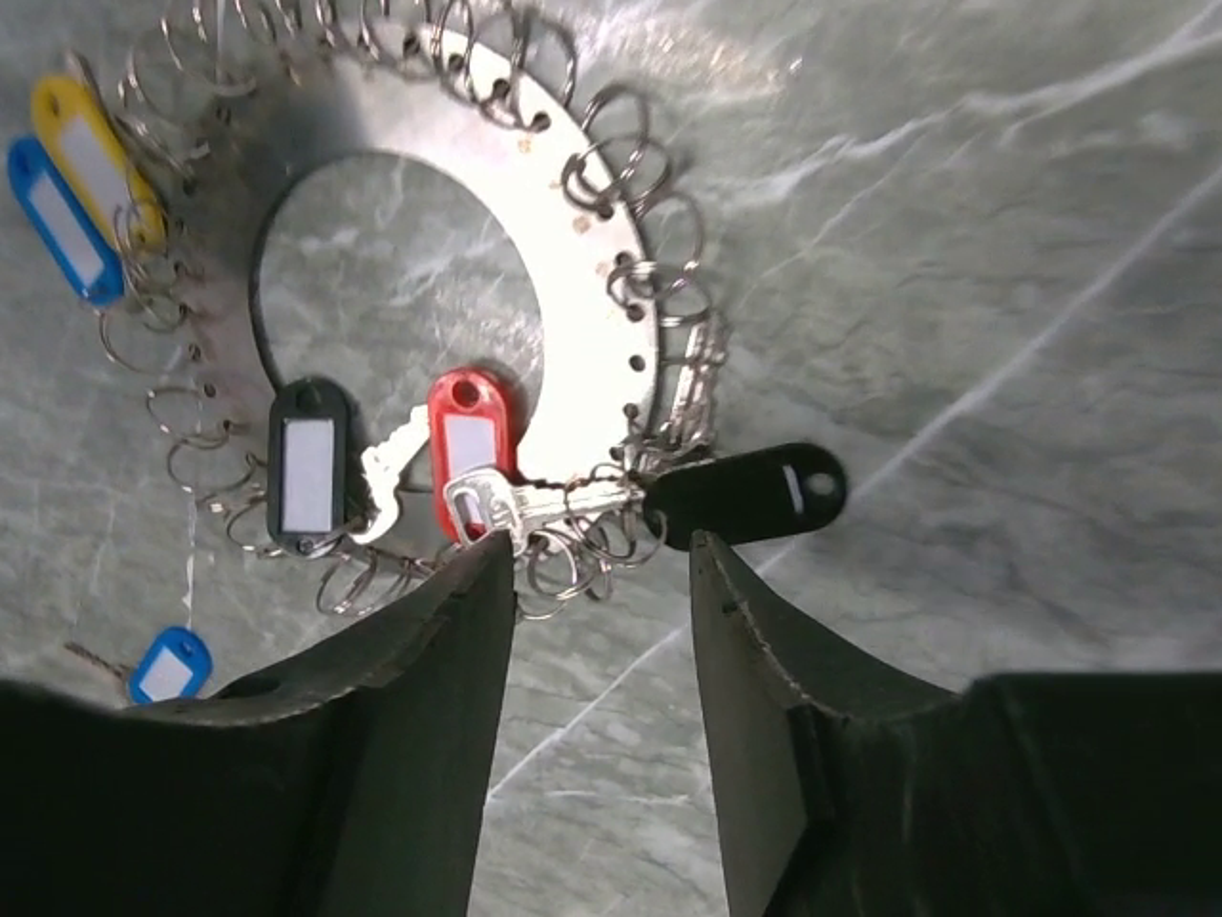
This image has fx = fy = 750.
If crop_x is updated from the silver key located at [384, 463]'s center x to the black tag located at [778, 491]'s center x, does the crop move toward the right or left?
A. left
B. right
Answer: B. right
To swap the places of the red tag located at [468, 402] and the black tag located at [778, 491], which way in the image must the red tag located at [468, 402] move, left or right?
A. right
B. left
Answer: A. right
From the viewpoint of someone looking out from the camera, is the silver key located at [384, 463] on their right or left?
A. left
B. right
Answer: A. left
